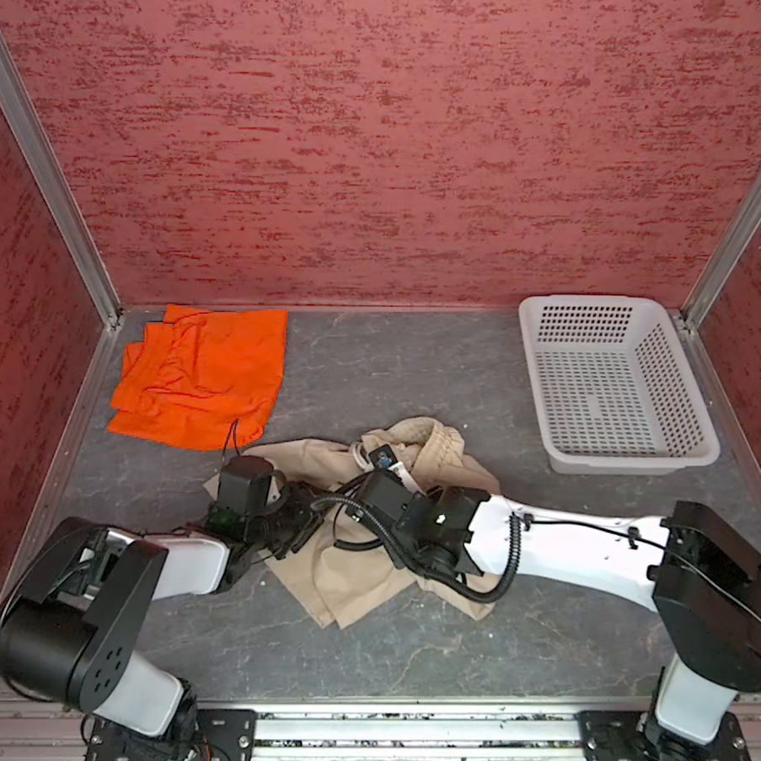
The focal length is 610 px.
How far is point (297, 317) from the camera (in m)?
1.232
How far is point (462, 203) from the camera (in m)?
1.071
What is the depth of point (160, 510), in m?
0.958
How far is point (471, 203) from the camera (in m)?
1.074
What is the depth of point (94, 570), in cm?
51.8
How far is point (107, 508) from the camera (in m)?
0.960
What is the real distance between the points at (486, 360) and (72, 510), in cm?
75.9
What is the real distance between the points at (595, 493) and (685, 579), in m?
0.557
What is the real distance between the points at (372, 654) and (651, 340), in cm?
72.8
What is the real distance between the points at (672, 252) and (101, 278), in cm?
110.1
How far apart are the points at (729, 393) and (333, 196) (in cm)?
83.4
